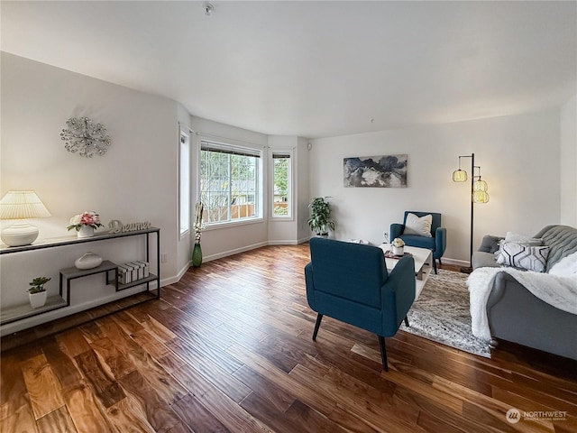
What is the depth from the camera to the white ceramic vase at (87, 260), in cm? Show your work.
Edge pixels: (74, 263), (102, 258)
Actual span parallel to the image plane ≈ 29.7 cm
Span in the image = √((102 − 74)² + (263 − 258)²) = 28 px
Focal length ≈ 240 px
Distance from the camera = focal length × actual span ÷ span in the image = 240 × 29.7 ÷ 28 = 254.6 cm
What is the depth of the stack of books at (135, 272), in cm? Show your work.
Edge pixels: (118, 273), (149, 269)
Actual span parallel to the image plane ≈ 36.4 cm
Span in the image = √((149 − 118)² + (273 − 269)²) = 31 px
Distance from the camera = focal length × actual span ÷ span in the image = 240 × 36.4 ÷ 31 = 281.8 cm
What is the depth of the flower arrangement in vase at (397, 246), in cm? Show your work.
Edge pixels: (398, 237), (398, 256)
Actual span parallel to the image plane ≈ 23.8 cm
Span in the image = 256 − 237 = 19 px
Distance from the camera = focal length × actual span ÷ span in the image = 240 × 23.8 ÷ 19 = 300.6 cm
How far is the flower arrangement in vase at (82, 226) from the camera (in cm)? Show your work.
Edge pixels: (66, 227), (102, 227)
Actual span parallel to the image plane ≈ 36.9 cm
Span in the image = 102 − 66 = 36 px
Distance from the camera = focal length × actual span ÷ span in the image = 240 × 36.9 ÷ 36 = 246.0 cm
